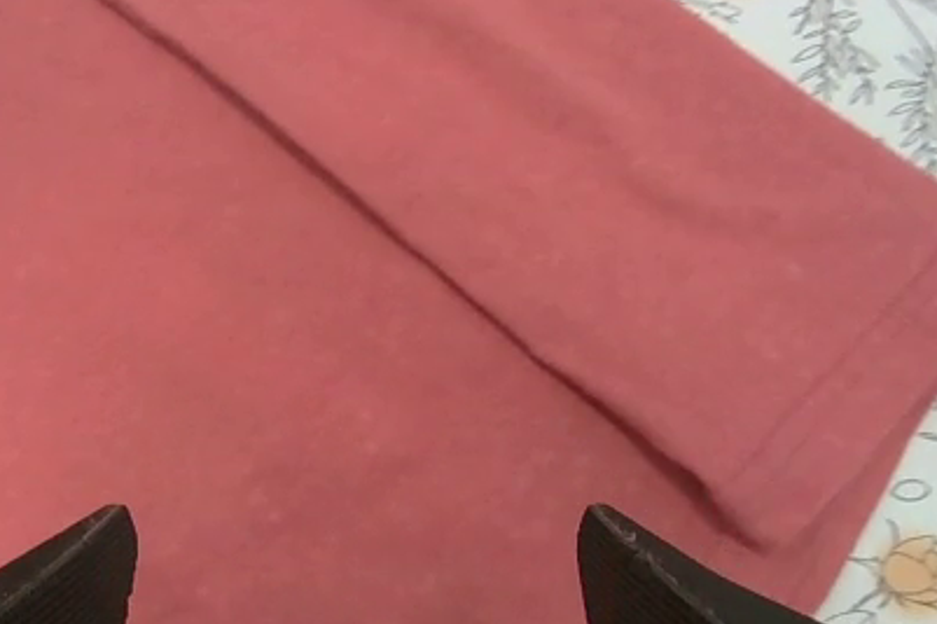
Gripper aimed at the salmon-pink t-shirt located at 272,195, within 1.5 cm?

No

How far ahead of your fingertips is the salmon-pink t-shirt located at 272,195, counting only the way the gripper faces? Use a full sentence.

The forward distance from the fingertips along the tool axis to the salmon-pink t-shirt located at 272,195 is 0.109 m.

